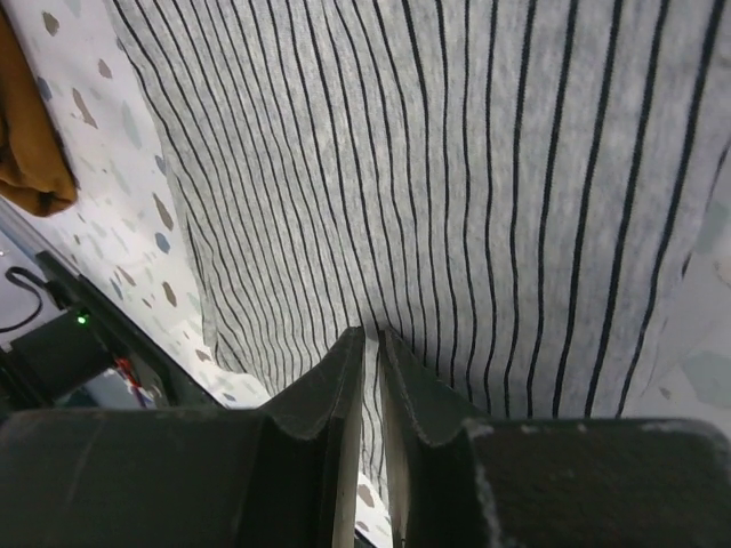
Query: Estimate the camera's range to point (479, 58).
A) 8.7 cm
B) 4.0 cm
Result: A)
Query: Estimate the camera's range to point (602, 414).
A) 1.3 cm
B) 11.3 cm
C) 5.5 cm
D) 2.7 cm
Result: B)
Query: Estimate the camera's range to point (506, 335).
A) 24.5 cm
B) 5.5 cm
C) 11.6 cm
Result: C)
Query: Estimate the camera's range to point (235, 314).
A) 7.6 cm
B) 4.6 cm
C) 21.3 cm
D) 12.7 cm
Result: C)
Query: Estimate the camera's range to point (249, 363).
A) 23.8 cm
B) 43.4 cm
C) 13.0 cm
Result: A)
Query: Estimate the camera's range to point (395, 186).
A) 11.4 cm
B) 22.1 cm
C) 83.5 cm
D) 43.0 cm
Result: A)
